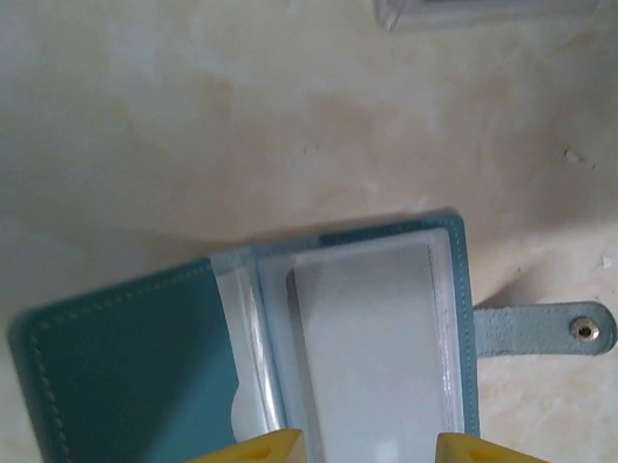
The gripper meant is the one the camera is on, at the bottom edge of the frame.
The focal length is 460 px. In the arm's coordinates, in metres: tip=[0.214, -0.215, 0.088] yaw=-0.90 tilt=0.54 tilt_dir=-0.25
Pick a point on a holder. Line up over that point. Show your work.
Holder: pixel (129, 363)
Going straight down, the gripper lands at: (288, 365)
Gap right in the image ≈ -0.047 m
Gap up in the image ≈ 0.002 m
Image right, in the arm's axes = (cos(yaw), sin(yaw)) = (cos(-0.90), sin(-0.90)) = (0.622, -0.783)
Image up, in the arm's axes = (-sin(yaw), cos(yaw)) = (0.783, 0.622)
Move = gap right × image right + gap up × image up = -0.047 × (0.622, -0.783) + 0.002 × (0.783, 0.622) = (-0.028, 0.038) m
Goal = tip + move = (0.214, -0.215) + (-0.028, 0.038) = (0.186, -0.177) m
Distance to move = √((-0.028)² + 0.038²) = 0.047 m
Lined up already (within 0.02 m)? 0.047 ≥ 0.02, so no
